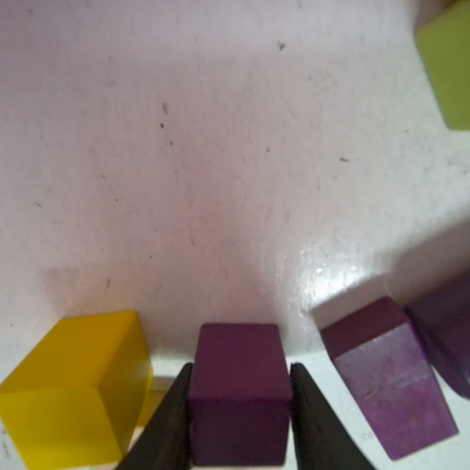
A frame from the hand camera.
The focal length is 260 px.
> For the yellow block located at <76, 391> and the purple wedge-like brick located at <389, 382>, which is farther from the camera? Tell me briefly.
Looks like the purple wedge-like brick.
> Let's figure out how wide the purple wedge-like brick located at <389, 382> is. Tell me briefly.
Somewhere near 2.7cm.
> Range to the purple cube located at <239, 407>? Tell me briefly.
7.2cm.
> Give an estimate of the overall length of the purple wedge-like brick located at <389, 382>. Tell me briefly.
Around 5.8cm long.
